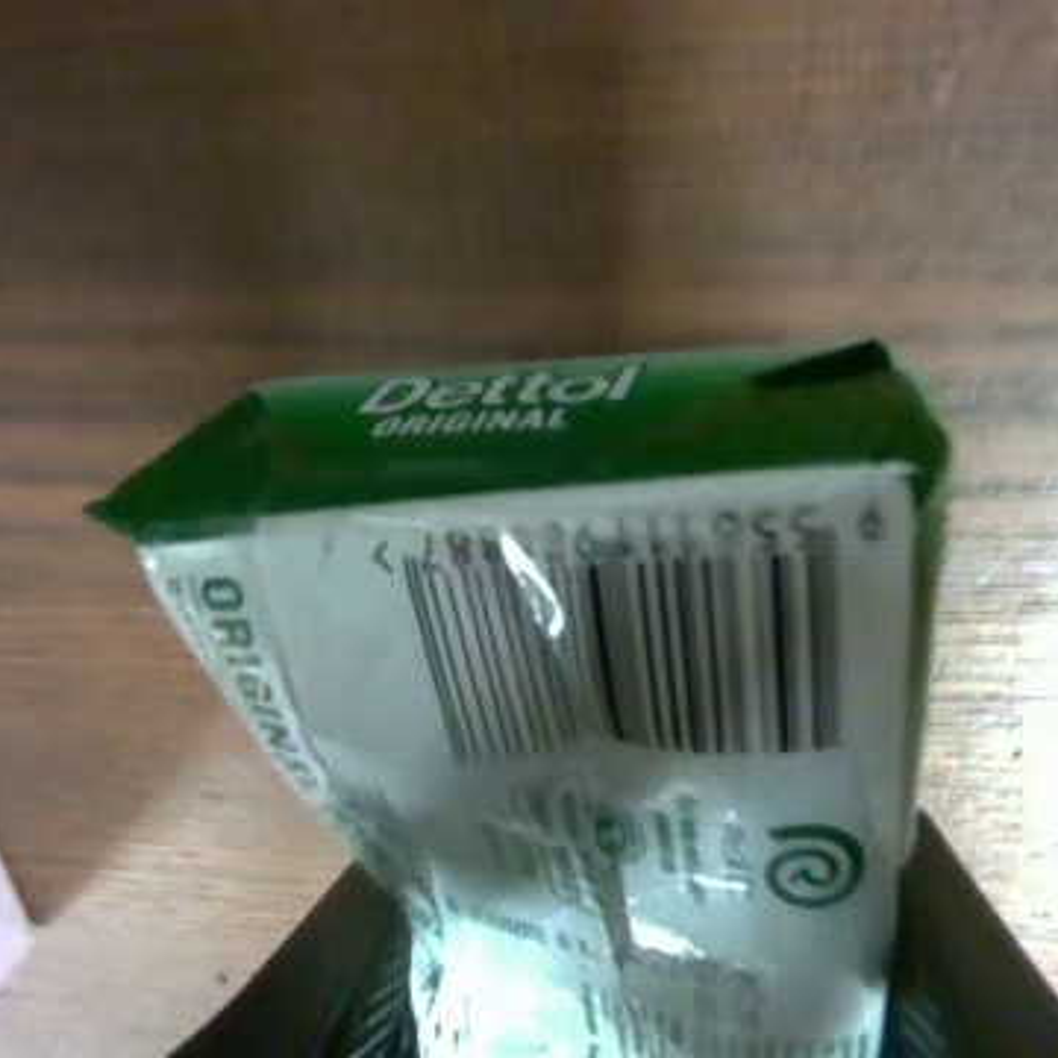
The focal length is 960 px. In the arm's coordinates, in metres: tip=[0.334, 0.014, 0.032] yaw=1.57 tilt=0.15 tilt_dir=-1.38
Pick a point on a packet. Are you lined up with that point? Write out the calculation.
Packet: at (545, 583)
Going straight down, the gripper lands at: (589, 876)
Error right in the image ≈ 0.000 m
Error up in the image ≈ 0.044 m
Image right, in the arm's axes = (cos(yaw), sin(yaw)) = (cos(1.57), sin(1.57)) = (0.001, 1.000)
Image up, in the arm's axes = (-sin(yaw), cos(yaw)) = (-1.000, 0.001)
Move = error right · image right + error up · image up = 0.000 · (0.001, 1.000) + 0.044 · (-1.000, 0.001) = (-0.044, 0.000) m
Goal = tip + move = (0.334, 0.014) + (-0.044, 0.000) = (0.290, 0.014) m
Distance to move = √((-0.044)² + 0.000²) = 0.044 m
Lined up (within 0.02 m)? 0.044 ≥ 0.02, so no
